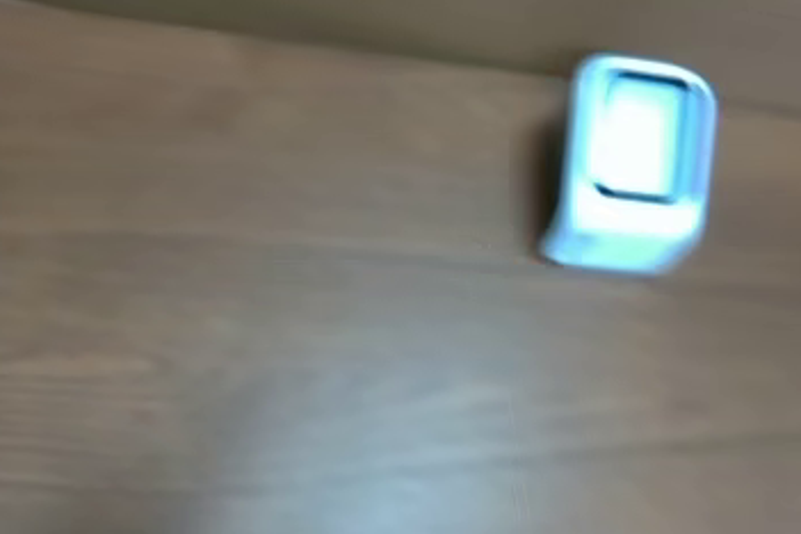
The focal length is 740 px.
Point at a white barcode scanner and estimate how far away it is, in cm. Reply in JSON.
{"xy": [628, 220], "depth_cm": 48.4}
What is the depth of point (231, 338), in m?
0.48
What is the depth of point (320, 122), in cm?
53.9
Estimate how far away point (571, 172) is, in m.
0.48
